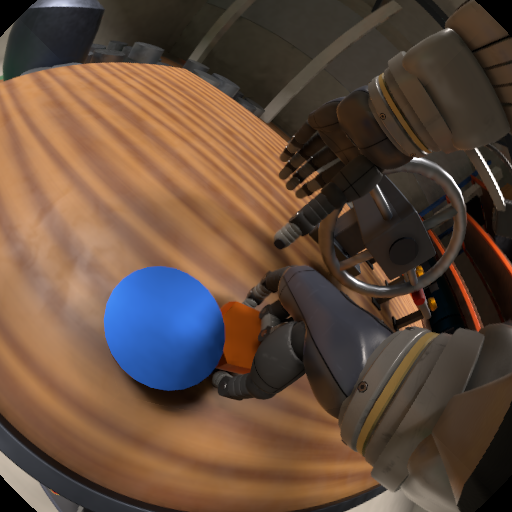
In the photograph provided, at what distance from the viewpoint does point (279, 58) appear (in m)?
3.804

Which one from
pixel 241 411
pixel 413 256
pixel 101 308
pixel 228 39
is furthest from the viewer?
pixel 228 39

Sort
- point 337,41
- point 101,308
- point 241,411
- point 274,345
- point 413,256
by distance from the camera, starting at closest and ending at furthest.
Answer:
point 274,345 → point 101,308 → point 241,411 → point 413,256 → point 337,41

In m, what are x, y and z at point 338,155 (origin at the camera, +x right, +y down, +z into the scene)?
(0.084, -0.102, 0.177)

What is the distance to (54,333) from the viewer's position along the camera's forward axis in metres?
0.087

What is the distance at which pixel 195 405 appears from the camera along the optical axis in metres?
0.130

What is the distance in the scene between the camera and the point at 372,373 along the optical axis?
0.051 m

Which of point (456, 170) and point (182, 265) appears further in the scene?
point (456, 170)

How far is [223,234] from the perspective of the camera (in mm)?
250

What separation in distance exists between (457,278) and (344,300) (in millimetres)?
4308

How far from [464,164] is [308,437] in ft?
25.046

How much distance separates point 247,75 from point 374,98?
268.70 inches

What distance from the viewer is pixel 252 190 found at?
351 mm

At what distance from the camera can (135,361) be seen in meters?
0.082

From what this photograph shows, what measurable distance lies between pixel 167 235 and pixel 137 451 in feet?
0.663

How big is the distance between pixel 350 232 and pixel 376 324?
35.1 centimetres

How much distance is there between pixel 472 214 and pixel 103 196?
20.060 ft

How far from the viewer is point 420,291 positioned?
1.036 feet

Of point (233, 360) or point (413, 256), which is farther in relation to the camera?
point (413, 256)

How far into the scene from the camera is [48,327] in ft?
0.280

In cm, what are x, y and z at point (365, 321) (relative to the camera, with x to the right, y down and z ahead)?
(4.6, 2.7, 7.3)

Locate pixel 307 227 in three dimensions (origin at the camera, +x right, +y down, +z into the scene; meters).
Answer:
(0.041, -0.022, 0.156)

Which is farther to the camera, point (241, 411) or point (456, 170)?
point (456, 170)
